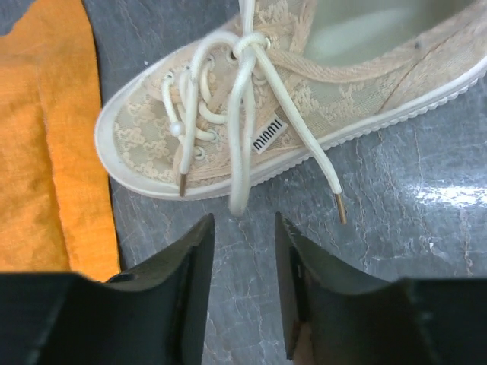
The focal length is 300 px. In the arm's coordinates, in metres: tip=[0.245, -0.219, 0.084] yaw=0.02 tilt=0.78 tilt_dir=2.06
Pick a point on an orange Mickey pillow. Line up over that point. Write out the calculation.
Orange Mickey pillow: pixel (46, 151)
Spot straight below the gripper: (287, 190)
Offset right in the picture: about -0.201 m
Offset up in the picture: about 0.025 m
Picture right, in the arm's axes = (cos(yaw), sin(yaw)) = (cos(0.02), sin(0.02)) = (1.000, 0.020)
Picture up, in the arm's axes = (-sin(yaw), cos(yaw)) = (-0.020, 1.000)
Move = offset right * picture right + offset up * picture up = -0.201 * (1.000, 0.020) + 0.025 * (-0.020, 1.000) = (-0.202, 0.021) m
Target = tip + move = (0.245, -0.219) + (-0.202, 0.021) = (0.043, -0.198) m
Length of the move = sqrt((-0.202)^2 + 0.021^2) = 0.203 m
Lined up before moving (within 0.02 m)? 0.203 >= 0.02, so no
